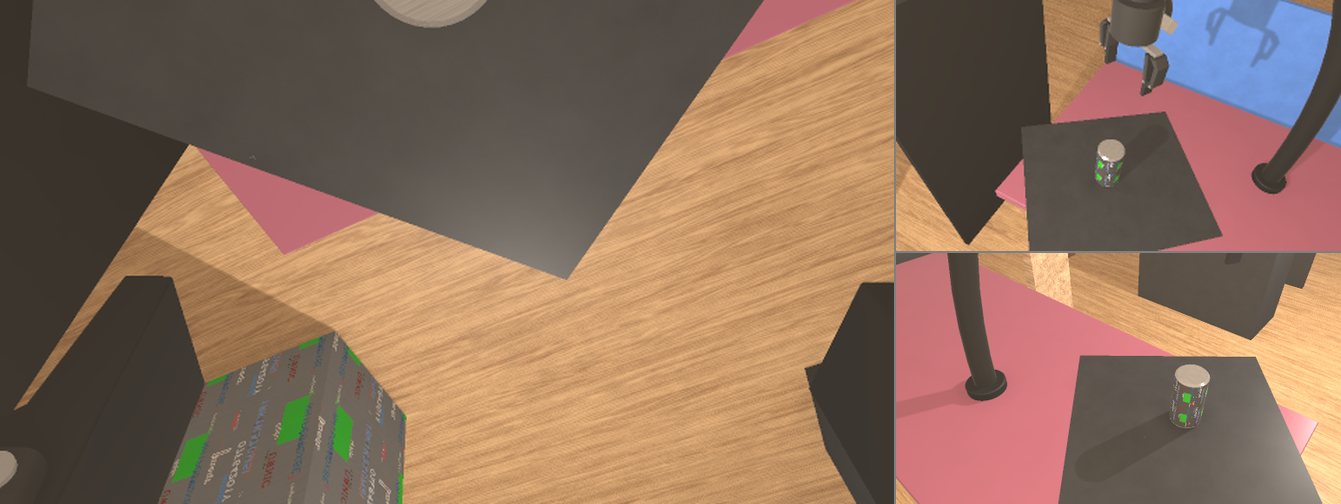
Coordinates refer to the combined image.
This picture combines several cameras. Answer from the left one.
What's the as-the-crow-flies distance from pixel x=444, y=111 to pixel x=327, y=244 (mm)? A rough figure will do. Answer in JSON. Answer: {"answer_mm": 962}
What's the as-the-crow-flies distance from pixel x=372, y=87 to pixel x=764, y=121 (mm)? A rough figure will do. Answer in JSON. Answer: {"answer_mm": 1022}
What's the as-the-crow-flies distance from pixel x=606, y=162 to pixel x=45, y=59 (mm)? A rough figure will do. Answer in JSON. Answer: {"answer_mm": 390}
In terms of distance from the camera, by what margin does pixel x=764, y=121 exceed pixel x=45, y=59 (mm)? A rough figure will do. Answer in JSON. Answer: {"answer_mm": 796}
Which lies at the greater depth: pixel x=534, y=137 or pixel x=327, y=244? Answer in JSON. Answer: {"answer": "pixel x=327, y=244"}
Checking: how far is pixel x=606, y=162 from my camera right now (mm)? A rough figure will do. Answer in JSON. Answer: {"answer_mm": 482}
